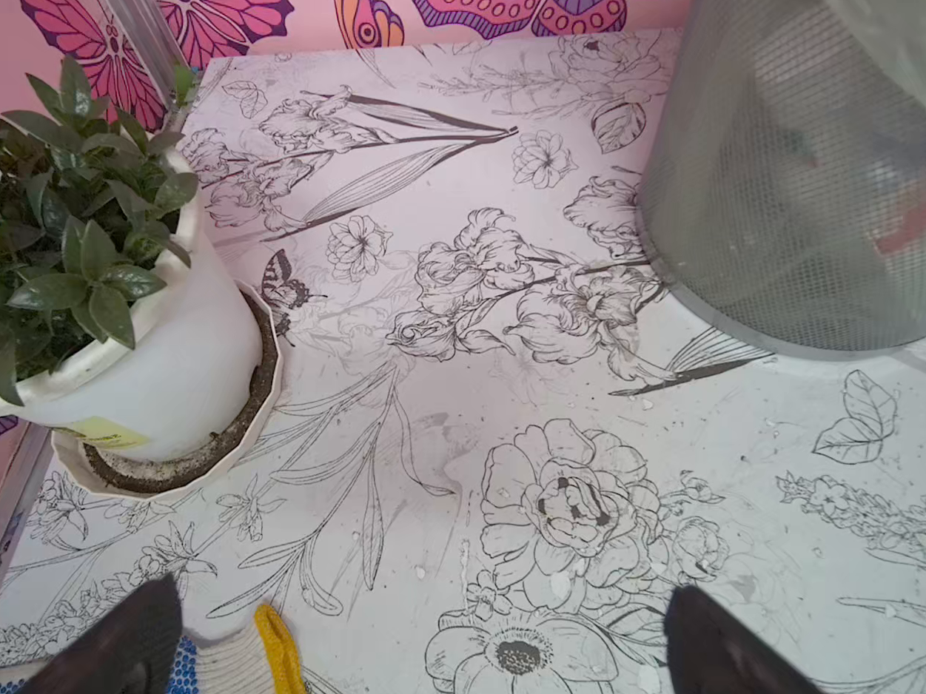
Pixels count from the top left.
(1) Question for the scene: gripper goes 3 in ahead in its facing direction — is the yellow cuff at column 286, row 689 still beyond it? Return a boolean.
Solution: true
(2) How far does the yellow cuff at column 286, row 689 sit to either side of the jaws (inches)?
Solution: Best guess: 2.9 in to the left.
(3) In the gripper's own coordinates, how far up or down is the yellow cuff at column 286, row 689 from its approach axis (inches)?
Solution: The gripper should go 7.6 in down.
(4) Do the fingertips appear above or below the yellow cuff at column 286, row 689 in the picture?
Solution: The fingertips appear above the yellow cuff at column 286, row 689 in the picture.
